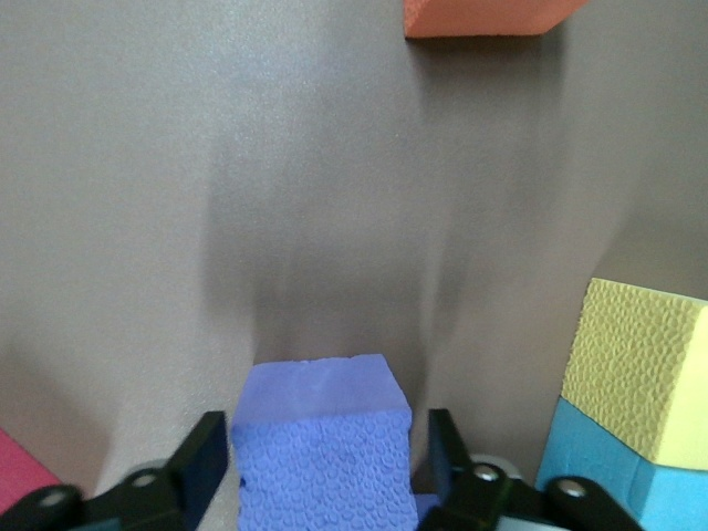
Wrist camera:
The distance separating the violet block at (321, 455) from the fingertips is 3 cm.
